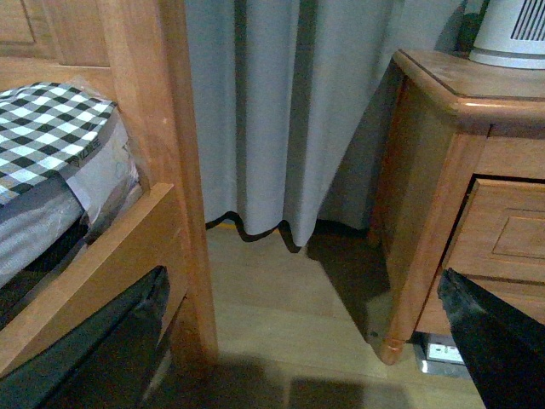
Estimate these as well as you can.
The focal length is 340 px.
forward reach from the fingertips to the nightstand near 443,84 (cm)	34
the checked cloth near 51,118 horizontal offset from tool tip (cm; positive means right)	-20
TCP lateral offset to the nightstand near 443,84 (cm; count right as positive)	19
the checked cloth near 51,118 axial distance ahead of gripper (cm)	22
